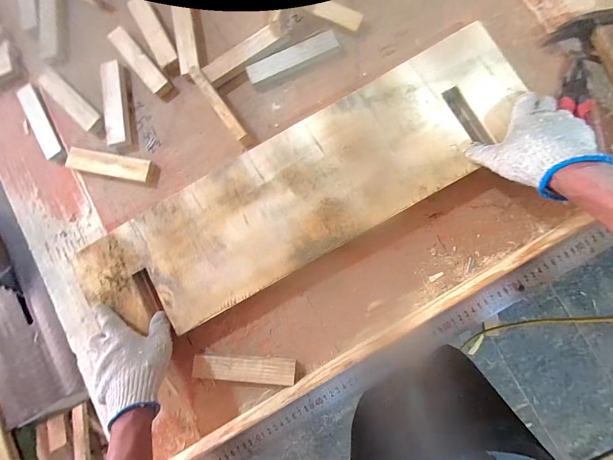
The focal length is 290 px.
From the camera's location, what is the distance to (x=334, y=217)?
43.8cm

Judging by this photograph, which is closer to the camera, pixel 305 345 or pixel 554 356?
pixel 554 356

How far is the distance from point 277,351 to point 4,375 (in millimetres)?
478

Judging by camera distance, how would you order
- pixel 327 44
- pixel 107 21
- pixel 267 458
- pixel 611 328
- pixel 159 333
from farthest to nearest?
1. pixel 267 458
2. pixel 107 21
3. pixel 327 44
4. pixel 159 333
5. pixel 611 328

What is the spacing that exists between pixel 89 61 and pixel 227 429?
2.212ft

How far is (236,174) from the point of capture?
453 mm

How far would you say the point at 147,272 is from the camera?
0.458m

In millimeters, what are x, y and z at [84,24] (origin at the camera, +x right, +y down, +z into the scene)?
(-419, -387, 550)

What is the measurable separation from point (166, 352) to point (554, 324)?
0.503 metres

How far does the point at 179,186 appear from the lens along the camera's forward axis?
1.601ft

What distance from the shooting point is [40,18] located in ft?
1.829

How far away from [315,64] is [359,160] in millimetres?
198

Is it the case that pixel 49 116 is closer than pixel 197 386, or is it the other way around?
pixel 197 386

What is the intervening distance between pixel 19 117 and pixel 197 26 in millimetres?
372

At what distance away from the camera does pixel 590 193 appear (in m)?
0.298

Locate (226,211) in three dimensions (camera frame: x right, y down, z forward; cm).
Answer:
(-12.4, -2.8, 45.0)

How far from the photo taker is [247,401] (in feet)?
1.507

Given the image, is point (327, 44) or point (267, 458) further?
point (267, 458)

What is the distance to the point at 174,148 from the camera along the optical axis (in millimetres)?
516

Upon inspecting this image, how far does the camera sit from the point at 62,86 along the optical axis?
530mm

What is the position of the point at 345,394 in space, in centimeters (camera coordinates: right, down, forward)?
(5.3, 22.5, 39.9)

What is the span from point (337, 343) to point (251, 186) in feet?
0.905

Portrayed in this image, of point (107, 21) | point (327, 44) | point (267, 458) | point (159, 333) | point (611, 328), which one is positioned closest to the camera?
point (611, 328)
